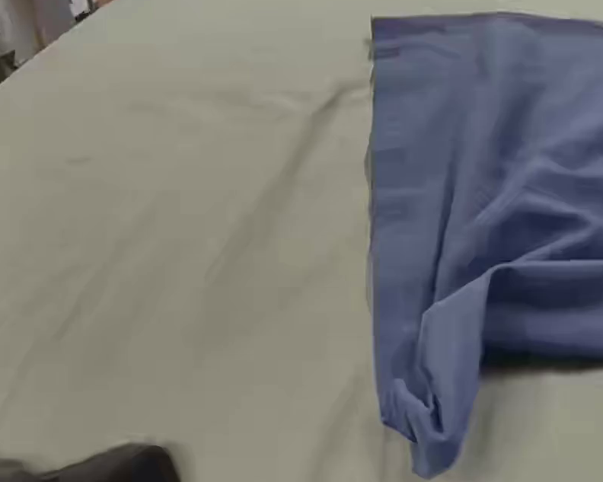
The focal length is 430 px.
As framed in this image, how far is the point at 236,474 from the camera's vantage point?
174mm

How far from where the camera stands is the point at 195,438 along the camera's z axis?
189mm

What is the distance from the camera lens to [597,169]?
228 mm

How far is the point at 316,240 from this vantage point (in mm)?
251

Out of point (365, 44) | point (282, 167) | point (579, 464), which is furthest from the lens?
point (365, 44)

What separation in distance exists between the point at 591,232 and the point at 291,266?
16.8 cm

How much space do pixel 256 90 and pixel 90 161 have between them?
175 millimetres

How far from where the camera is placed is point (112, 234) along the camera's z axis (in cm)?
30.6

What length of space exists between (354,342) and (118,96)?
0.45m

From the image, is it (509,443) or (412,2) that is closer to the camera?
(509,443)

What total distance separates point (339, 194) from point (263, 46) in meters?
0.32

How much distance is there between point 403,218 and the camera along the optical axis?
0.24m

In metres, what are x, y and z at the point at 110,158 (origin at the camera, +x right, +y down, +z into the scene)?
(-0.183, -0.075, 0.387)

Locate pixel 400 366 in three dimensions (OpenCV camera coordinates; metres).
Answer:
(0.042, 0.056, 0.181)

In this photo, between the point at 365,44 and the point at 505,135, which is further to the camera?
the point at 365,44

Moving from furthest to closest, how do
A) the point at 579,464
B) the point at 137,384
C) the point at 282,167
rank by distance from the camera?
the point at 282,167 > the point at 137,384 > the point at 579,464

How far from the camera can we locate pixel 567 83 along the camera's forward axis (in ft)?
1.00

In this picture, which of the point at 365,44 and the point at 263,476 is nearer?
the point at 263,476

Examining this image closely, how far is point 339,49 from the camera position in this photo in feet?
1.46

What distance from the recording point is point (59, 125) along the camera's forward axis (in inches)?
19.25

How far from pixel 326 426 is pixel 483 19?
451mm

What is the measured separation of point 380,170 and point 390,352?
13.0cm

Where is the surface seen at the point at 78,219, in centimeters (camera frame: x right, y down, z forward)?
(-18.4, -1.7, 33.2)
